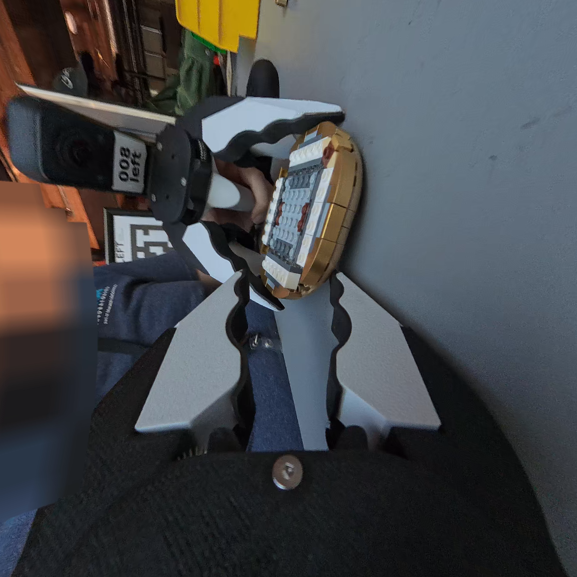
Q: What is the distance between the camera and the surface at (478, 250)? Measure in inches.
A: 3.0 inches
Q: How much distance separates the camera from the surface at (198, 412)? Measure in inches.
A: 2.5 inches
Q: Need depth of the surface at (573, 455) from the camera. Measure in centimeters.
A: 5.5 centimeters
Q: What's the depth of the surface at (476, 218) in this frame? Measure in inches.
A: 3.0 inches
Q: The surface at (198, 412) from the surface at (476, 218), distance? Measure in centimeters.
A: 9.5 centimeters
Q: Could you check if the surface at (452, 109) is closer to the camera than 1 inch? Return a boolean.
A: False
